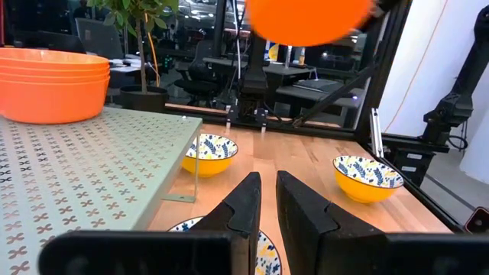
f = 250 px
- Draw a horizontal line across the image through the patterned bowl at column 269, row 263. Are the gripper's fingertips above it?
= yes
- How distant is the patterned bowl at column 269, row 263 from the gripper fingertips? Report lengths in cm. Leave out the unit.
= 16.0
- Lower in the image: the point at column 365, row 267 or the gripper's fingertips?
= the point at column 365, row 267
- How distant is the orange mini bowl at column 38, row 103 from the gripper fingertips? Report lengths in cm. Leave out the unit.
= 27.3
